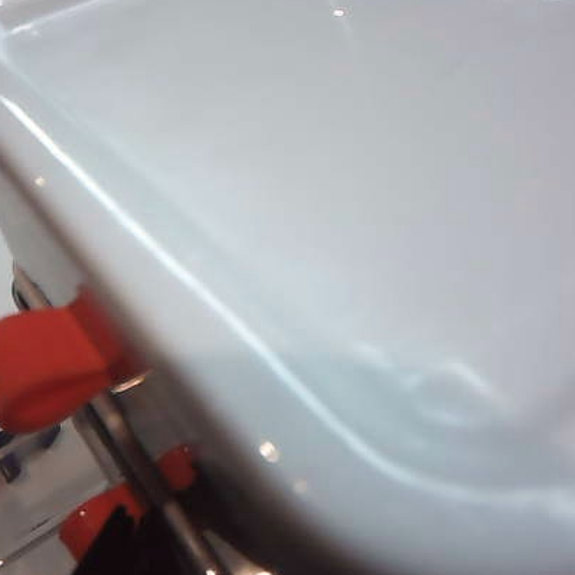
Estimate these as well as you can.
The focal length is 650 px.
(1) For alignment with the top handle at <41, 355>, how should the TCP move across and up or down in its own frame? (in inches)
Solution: Go 0.5 inches to the left and 1.1 inches up.
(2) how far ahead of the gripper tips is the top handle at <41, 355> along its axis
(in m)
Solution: The top handle at <41, 355> is 0.007 meters ahead.
